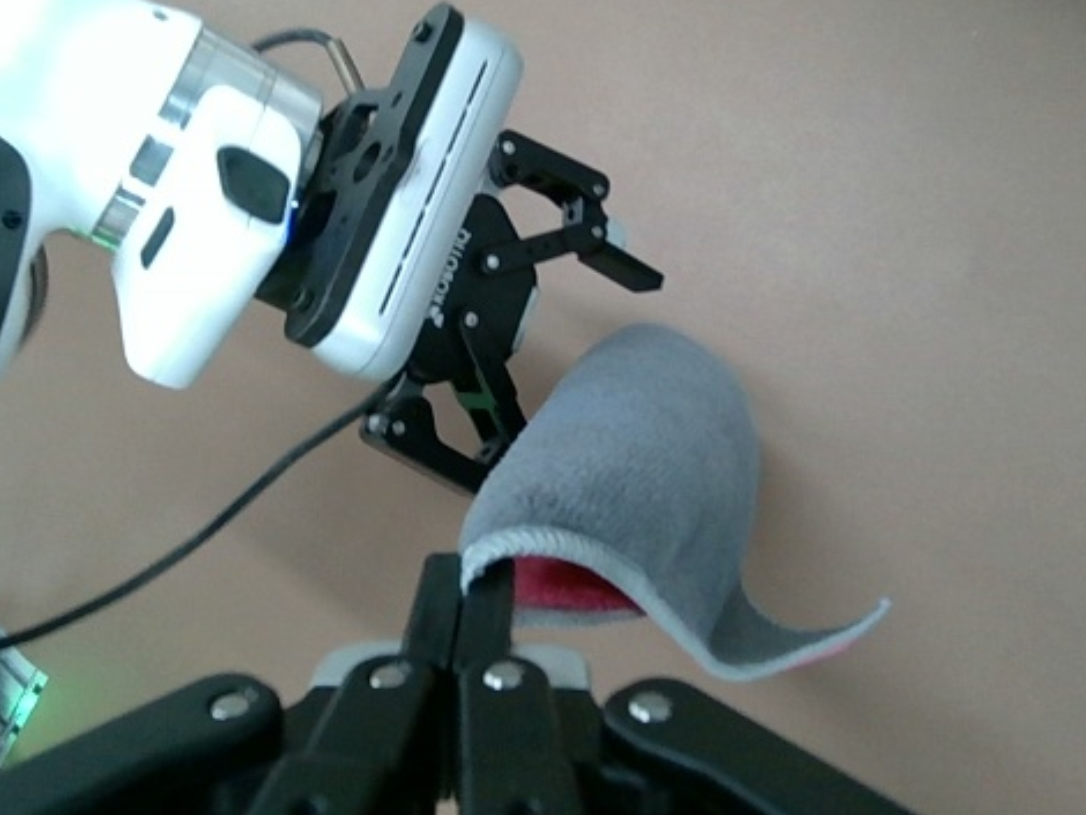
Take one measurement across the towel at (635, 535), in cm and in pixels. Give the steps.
Physical size: about 7.3 cm
Opposite edges: (545, 404), (735, 680)
Size in the image = sqrt((735 - 545)^2 + (680 - 404)^2) = 335 px
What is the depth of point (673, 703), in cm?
10.9
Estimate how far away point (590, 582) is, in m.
0.178
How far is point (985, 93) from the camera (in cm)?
56.3
